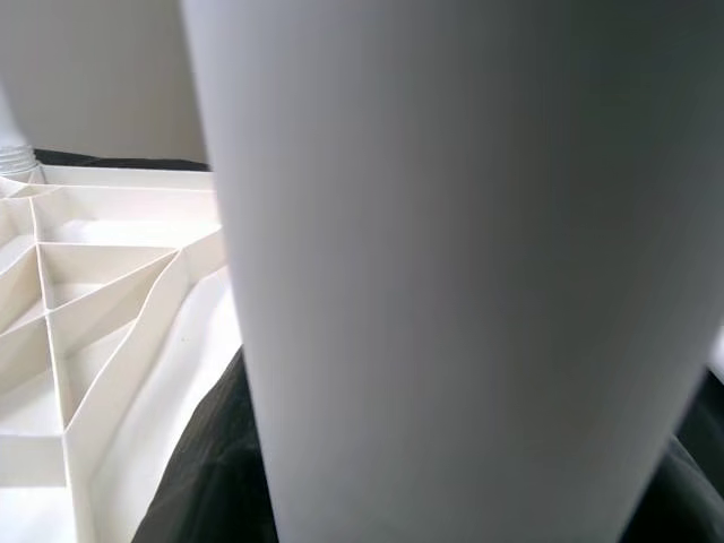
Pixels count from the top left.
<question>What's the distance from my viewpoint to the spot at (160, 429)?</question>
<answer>Its depth is about 20.2 centimeters.</answer>
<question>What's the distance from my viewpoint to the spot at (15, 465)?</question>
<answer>Its depth is about 17.7 centimeters.</answer>
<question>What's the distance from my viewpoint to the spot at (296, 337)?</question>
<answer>Its depth is about 5.6 centimeters.</answer>
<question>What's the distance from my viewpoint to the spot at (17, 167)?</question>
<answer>Its depth is about 39.3 centimeters.</answer>
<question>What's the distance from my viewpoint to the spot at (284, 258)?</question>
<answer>Its depth is about 5.3 centimeters.</answer>
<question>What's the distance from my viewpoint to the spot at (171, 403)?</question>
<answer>Its depth is about 21.4 centimeters.</answer>
